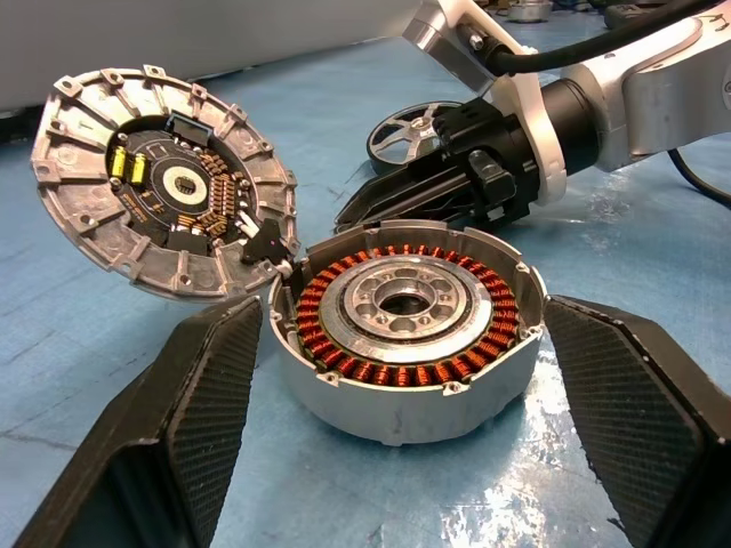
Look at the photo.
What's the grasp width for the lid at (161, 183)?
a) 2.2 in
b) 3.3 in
b)

